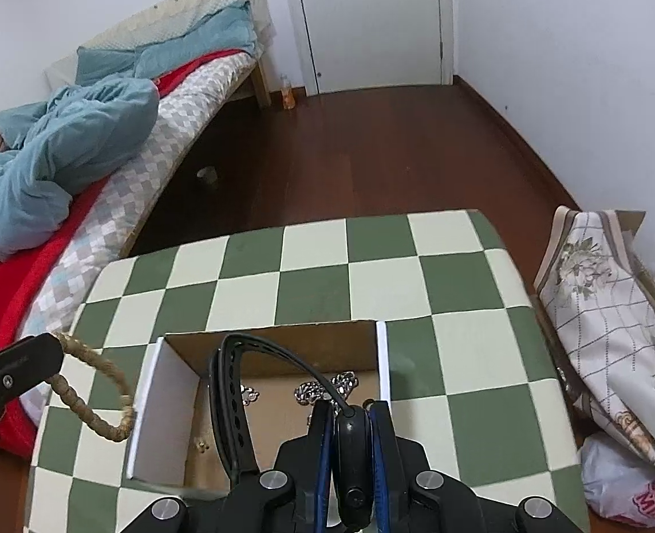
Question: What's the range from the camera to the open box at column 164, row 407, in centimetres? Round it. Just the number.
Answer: 24

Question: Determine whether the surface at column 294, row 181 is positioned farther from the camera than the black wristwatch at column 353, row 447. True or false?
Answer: true

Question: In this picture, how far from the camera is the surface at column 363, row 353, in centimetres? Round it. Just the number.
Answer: 27

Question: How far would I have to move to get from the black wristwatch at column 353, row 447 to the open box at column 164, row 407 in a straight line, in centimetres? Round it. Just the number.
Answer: 22

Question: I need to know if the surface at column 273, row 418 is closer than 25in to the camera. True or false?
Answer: true

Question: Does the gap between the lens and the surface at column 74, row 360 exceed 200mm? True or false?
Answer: true

